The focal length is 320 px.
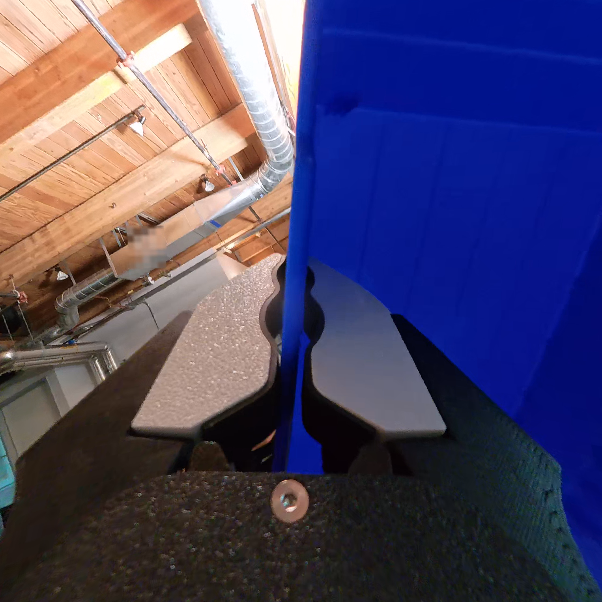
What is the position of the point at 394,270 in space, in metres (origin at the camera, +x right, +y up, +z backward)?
(0.057, 0.020, -0.194)

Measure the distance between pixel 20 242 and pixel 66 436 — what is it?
14.519 ft

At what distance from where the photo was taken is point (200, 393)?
0.071 metres

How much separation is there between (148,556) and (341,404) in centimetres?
4.0

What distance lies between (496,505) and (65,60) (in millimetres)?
2819

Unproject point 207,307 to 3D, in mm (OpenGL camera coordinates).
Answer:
(-28, -1, -95)

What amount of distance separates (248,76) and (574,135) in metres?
2.163

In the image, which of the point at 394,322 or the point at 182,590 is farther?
the point at 394,322

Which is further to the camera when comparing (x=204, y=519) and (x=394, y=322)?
(x=394, y=322)

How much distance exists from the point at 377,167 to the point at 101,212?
148.31 inches

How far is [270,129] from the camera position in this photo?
241.1 centimetres

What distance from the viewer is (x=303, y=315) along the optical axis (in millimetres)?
109

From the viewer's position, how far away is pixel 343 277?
0.111m

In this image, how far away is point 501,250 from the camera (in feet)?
0.637

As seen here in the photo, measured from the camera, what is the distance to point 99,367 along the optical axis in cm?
499.5

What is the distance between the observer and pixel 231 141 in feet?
9.931

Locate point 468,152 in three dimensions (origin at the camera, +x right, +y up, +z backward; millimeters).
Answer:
(90, 81, -168)

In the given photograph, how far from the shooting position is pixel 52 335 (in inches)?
160.98

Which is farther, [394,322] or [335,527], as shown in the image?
[394,322]

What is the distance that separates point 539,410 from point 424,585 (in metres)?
0.248

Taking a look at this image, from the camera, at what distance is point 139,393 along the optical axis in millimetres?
70
